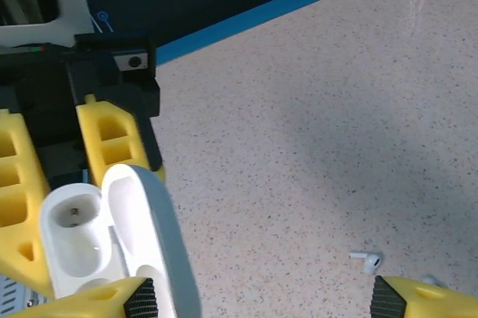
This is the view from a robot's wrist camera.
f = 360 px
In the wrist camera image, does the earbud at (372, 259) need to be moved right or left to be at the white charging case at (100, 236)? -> Left
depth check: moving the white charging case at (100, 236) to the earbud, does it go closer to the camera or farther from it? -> Farther
